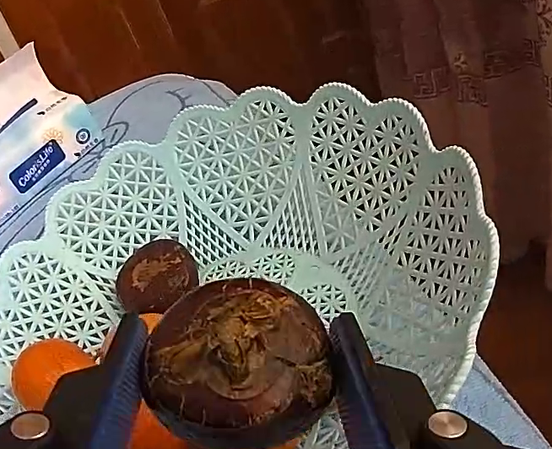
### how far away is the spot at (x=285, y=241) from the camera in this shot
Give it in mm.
255 millimeters.

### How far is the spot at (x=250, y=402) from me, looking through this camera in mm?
101 millimeters.

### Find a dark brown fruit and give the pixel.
(x=240, y=363)

